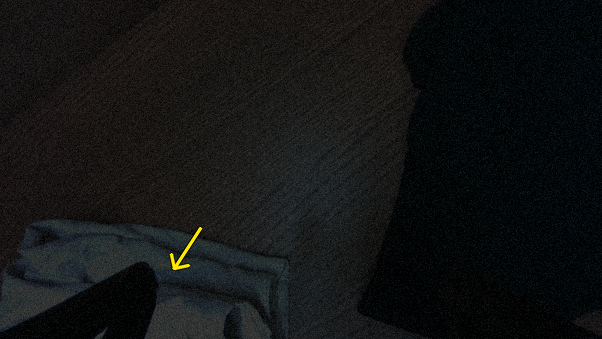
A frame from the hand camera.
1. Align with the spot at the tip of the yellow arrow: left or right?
Left
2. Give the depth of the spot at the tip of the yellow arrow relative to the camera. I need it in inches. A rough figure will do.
12 inches
